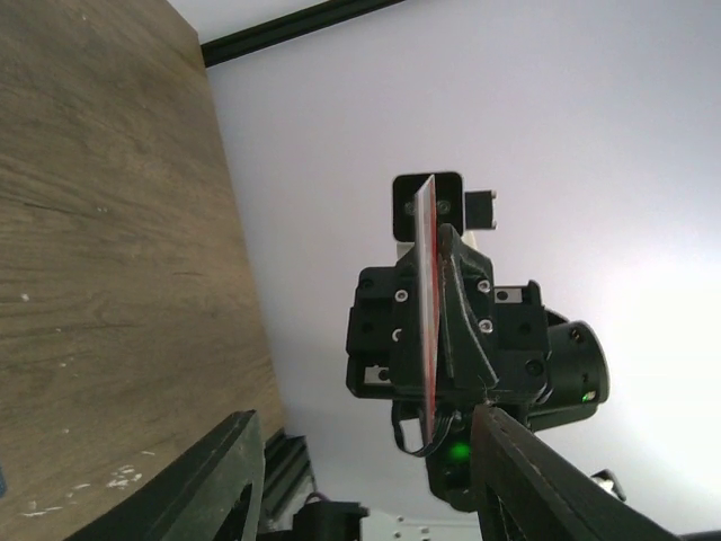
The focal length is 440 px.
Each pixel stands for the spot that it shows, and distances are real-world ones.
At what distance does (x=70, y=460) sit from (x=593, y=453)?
0.736 metres

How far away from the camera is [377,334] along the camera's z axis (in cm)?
23.7

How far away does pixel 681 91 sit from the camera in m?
0.716

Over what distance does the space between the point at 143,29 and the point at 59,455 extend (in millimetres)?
552

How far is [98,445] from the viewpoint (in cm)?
35.2

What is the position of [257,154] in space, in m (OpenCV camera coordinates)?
(-0.201, -0.222, 0.821)

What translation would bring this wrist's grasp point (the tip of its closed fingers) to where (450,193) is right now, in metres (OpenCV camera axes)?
(0.048, -0.081, 0.159)

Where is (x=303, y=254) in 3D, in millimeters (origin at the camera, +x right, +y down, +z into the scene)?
(-111, -37, 799)

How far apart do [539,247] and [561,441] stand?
0.324 m

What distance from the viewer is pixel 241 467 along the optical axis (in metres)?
0.081

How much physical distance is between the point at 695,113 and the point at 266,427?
0.847 meters

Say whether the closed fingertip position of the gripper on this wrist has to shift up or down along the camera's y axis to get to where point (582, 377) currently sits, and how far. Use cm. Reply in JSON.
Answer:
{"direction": "down", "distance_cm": 3.2}

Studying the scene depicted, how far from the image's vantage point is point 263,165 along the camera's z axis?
819 millimetres

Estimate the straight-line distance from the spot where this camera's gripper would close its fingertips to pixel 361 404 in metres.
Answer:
0.705

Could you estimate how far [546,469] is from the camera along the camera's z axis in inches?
2.53

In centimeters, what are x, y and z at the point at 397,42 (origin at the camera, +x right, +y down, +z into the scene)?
(5.8, -42.1, 79.6)

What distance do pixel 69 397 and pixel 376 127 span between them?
2.073ft

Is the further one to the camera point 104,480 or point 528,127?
point 528,127

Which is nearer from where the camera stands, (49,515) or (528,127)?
(49,515)

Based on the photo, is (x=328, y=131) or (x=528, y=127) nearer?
(x=528, y=127)

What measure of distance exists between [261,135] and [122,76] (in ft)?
1.049

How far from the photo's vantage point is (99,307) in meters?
0.391

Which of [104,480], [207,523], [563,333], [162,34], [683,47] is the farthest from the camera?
[683,47]

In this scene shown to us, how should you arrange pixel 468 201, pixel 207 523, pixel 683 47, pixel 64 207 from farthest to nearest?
1. pixel 683 47
2. pixel 64 207
3. pixel 468 201
4. pixel 207 523

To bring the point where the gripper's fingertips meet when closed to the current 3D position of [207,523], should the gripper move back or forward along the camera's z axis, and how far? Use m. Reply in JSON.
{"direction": "back", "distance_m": 0.028}

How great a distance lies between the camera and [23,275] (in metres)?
0.324

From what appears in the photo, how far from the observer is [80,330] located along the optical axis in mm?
363
